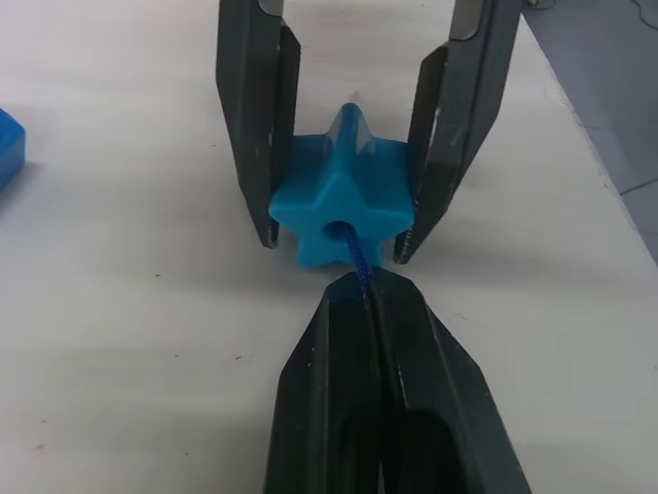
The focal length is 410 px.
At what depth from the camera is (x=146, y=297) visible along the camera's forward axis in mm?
96

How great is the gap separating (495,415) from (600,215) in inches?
3.51

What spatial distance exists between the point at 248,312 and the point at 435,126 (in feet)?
0.192

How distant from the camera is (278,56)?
0.268ft

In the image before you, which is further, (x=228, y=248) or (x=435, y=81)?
(x=228, y=248)

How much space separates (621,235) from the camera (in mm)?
117

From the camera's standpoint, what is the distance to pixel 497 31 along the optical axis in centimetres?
7.6

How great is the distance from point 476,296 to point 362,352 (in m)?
0.048

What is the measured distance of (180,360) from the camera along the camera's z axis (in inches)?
3.48

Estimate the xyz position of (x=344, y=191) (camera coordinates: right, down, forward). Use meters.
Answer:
(0.003, -0.011, 0.083)

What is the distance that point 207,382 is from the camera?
8.6cm

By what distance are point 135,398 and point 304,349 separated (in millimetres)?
42

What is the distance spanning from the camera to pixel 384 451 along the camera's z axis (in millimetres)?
63

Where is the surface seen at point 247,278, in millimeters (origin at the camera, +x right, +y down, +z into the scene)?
(-20, 8, 101)

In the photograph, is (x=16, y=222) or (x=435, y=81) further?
(x=16, y=222)

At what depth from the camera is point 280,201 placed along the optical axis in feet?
0.290

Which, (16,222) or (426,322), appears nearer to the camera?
(426,322)

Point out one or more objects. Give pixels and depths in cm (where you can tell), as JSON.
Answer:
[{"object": "light blue block", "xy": [344, 195], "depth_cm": 8.4}, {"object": "thin blue lace", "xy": [357, 251]}]
